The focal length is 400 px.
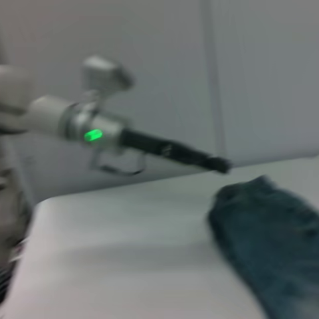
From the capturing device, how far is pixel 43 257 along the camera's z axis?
22.91 inches

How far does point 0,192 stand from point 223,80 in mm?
2383

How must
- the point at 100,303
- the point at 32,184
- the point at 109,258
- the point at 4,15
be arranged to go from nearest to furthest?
the point at 100,303, the point at 109,258, the point at 4,15, the point at 32,184

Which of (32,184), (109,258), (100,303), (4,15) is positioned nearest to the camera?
(100,303)

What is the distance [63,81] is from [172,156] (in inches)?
12.90

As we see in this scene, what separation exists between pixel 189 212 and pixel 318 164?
0.964ft

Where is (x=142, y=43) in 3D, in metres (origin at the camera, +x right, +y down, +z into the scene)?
(-0.030, -0.208, 0.724)

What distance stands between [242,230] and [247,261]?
0.253 feet

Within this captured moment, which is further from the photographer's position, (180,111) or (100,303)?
(180,111)

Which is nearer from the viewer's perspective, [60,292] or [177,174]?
[60,292]

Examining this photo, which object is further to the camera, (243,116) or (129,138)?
(243,116)

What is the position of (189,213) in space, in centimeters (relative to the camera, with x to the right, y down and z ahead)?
(4.8, 8.7, 65.1)

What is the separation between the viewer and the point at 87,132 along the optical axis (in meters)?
0.509

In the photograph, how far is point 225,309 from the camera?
42.6 cm

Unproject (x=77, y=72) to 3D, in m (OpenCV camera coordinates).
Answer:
(-0.148, -0.158, 0.738)

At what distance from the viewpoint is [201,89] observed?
765 mm

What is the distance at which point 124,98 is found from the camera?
30.11 inches

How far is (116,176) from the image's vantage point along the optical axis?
830 millimetres

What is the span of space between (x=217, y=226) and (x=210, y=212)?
0.042m

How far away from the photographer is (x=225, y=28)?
2.367ft

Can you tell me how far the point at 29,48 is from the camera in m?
0.716

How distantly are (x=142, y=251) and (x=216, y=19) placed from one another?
0.425 metres

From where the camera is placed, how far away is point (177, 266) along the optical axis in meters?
0.513
